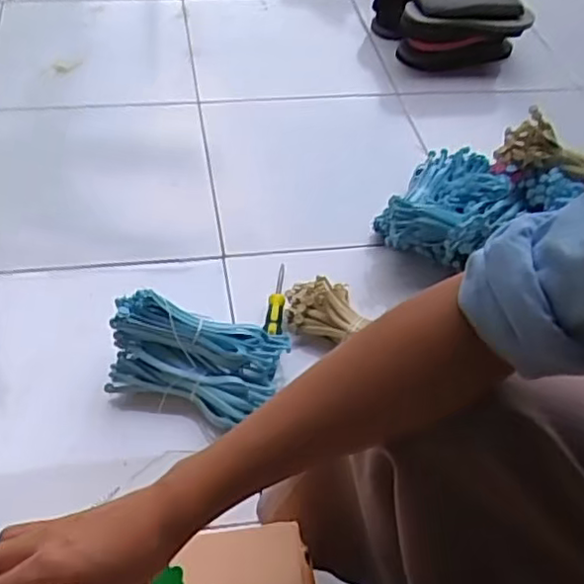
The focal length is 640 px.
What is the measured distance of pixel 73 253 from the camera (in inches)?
64.38

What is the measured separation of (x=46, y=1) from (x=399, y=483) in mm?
1266

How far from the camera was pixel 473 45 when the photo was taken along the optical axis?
4.175ft

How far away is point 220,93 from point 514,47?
61.9 centimetres

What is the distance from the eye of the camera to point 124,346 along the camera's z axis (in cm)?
76.5

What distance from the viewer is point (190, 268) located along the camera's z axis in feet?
3.21

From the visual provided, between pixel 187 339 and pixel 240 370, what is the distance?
75 mm

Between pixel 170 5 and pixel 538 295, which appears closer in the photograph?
pixel 538 295

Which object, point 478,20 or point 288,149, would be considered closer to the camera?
point 478,20

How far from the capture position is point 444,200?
0.94 m

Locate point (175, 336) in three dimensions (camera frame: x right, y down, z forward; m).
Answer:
(-0.140, 0.053, 0.760)

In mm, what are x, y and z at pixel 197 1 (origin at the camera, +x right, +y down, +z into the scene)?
(-196, -599, 1304)

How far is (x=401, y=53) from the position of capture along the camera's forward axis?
1245 mm

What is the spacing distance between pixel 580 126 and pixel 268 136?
0.71 meters

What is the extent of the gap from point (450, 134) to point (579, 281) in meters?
1.17

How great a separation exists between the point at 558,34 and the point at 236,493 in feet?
4.39

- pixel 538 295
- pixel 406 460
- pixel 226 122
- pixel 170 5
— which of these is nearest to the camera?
pixel 538 295

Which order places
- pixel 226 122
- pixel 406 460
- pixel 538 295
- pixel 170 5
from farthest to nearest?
pixel 170 5 → pixel 226 122 → pixel 406 460 → pixel 538 295

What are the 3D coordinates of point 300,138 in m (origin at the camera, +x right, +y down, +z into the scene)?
(0.017, -0.322, 1.352)

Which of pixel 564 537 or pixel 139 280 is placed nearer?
pixel 564 537

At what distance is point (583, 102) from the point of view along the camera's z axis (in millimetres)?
1422

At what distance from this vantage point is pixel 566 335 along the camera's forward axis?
31.9 cm

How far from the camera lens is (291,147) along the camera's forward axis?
136.6 cm
